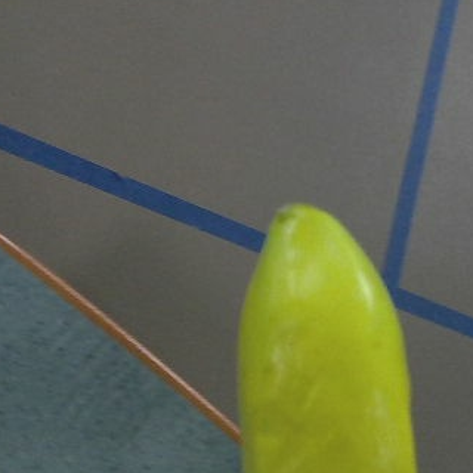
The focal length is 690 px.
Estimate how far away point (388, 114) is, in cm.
35.5
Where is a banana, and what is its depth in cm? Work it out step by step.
Pixel: (330, 427)
Endpoints: (240, 414), (410, 410)
Size in the image = √((410 − 240)² + (414 − 410)²) = 170 px
Actual size ≈ 3.6 cm
Depth = focal length × actual size ÷ size in the image = 690 × 3.6 ÷ 170 = 14.6 cm
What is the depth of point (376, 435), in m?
0.136
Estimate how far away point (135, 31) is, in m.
0.312
